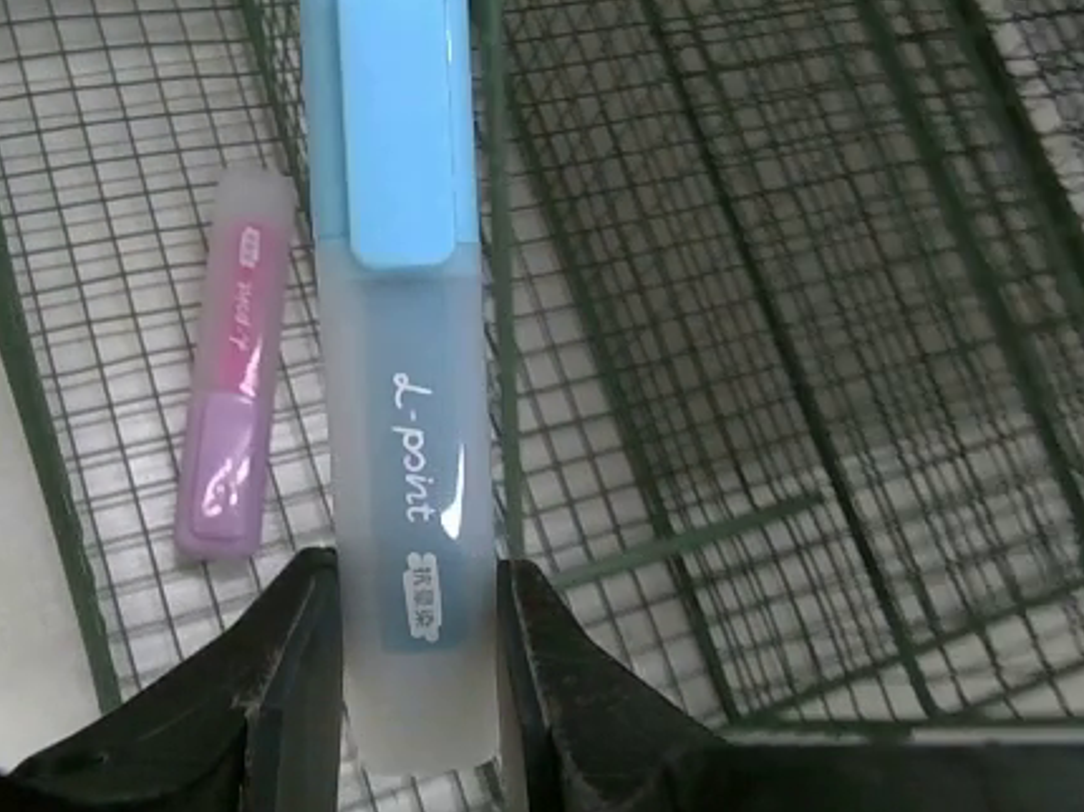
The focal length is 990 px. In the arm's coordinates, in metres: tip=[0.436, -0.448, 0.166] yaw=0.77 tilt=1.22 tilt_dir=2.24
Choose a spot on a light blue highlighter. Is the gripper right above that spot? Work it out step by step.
Light blue highlighter: at (399, 303)
Spot straight below the gripper: (429, 575)
Gap right in the picture ≈ -0.010 m
Gap up in the picture ≈ 0.032 m
Picture right, in the arm's axes = (cos(yaw), sin(yaw)) = (cos(0.77), sin(0.77)) = (0.718, 0.696)
Picture up, in the arm's axes = (-sin(yaw), cos(yaw)) = (-0.696, 0.718)
Move = gap right × picture right + gap up × picture up = -0.010 × (0.718, 0.696) + 0.032 × (-0.696, 0.718) = (-0.029, 0.016) m
Target = tip + move = (0.436, -0.448) + (-0.029, 0.016) = (0.407, -0.432) m
Distance to move = √((-0.029)² + 0.016²) = 0.033 m
Lined up (within 0.02 m)? 0.033 ≥ 0.02, so no
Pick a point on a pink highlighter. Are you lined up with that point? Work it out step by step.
Pink highlighter: at (228, 392)
Spot straight below the gripper: (429, 575)
Gap right in the picture ≈ -0.030 m
Gap up in the picture ≈ 0.075 m
Picture right, in the arm's axes = (cos(yaw), sin(yaw)) = (cos(0.77), sin(0.77)) = (0.718, 0.696)
Picture up, in the arm's axes = (-sin(yaw), cos(yaw)) = (-0.696, 0.718)
Move = gap right × picture right + gap up × picture up = -0.030 × (0.718, 0.696) + 0.075 × (-0.696, 0.718) = (-0.074, 0.033) m
Target = tip + move = (0.436, -0.448) + (-0.074, 0.033) = (0.362, -0.415) m
Distance to move = √((-0.074)² + 0.033²) = 0.081 m
Lined up (within 0.02 m)? 0.081 ≥ 0.02, so no
